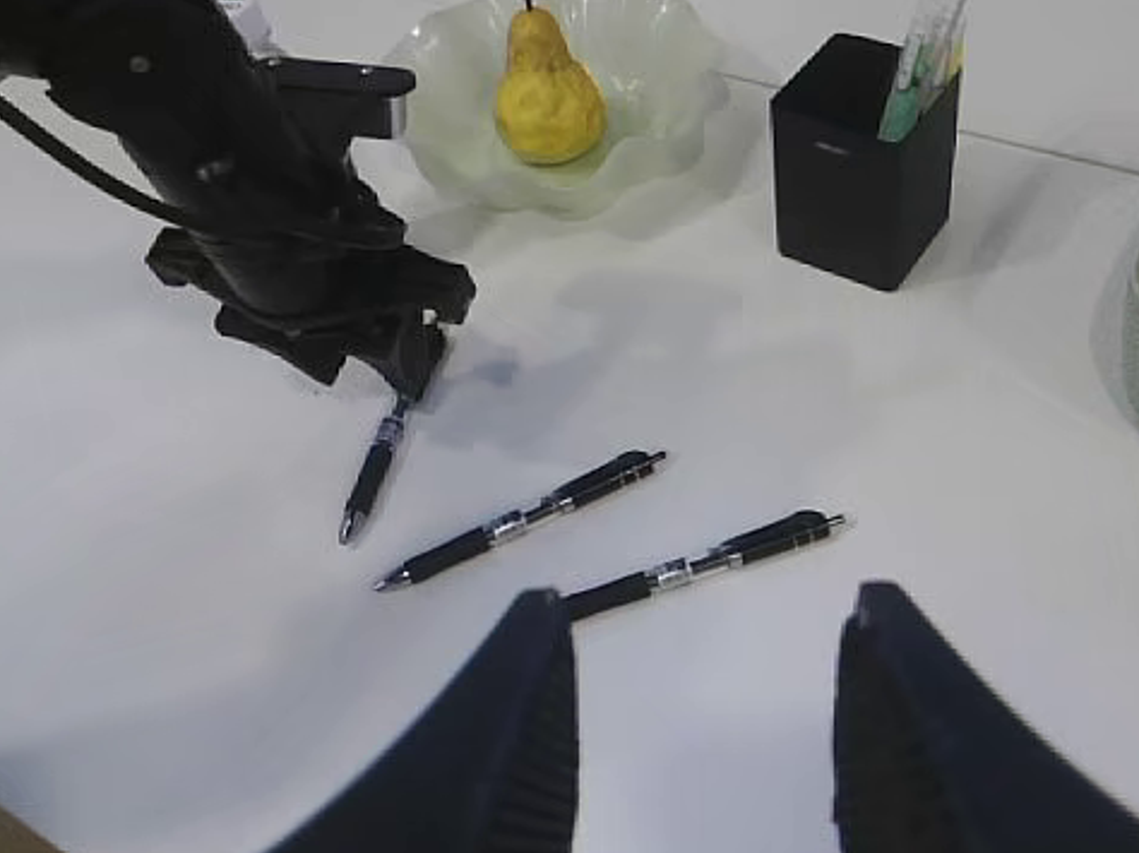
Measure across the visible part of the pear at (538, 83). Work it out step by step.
Actual size ≈ 5.7 cm
Edges: (496, 110), (575, 60)
Size in pixels = √((575 - 496)² + (110 - 60)²) = 93 px
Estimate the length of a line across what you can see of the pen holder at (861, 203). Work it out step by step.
Actual size ≈ 12.3 cm
Edges: (848, 276), (872, 42)
Size in pixels = √((872 - 848)² + (276 - 42)²) = 235 px
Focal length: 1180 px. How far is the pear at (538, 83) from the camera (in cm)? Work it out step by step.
Depth = focal length × actual size / size in pixels = 1180 × 5.7 / 93 = 72.3 cm
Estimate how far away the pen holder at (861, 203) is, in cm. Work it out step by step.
Depth = focal length × actual size / size in pixels = 1180 × 12.3 / 235 = 61.8 cm
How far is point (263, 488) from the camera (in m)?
0.592
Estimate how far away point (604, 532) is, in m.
0.552
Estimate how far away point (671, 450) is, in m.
0.581
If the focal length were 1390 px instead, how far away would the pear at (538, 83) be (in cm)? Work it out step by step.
Depth = focal length × actual size / size in pixels = 1390 × 5.7 / 93 = 85.2 cm
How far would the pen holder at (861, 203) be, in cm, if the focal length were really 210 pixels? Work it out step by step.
Depth = focal length × actual size / size in pixels = 210 × 12.3 / 235 = 11.0 cm
